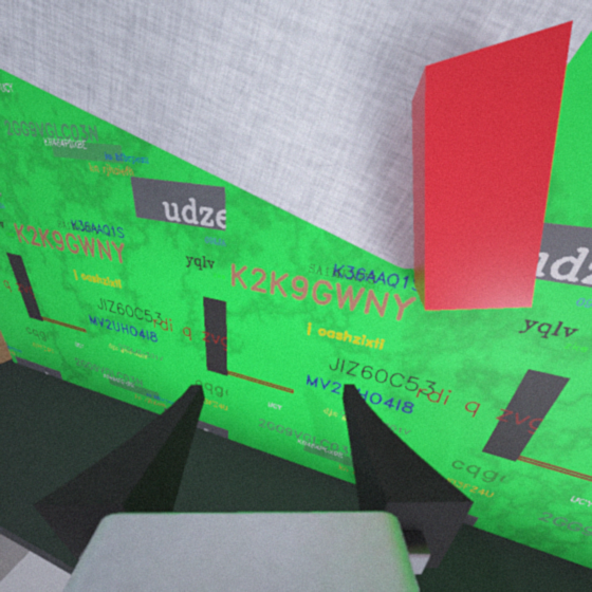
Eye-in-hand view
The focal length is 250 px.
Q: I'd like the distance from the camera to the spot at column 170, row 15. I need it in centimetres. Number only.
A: 17.7
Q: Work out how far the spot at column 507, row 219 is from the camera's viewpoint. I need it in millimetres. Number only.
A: 126
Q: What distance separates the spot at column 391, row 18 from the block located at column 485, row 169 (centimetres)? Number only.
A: 10.9
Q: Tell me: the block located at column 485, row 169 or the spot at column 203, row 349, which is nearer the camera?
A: block located at column 485, row 169
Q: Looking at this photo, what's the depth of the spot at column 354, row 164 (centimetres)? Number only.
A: 17.7
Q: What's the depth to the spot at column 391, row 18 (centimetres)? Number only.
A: 14.6
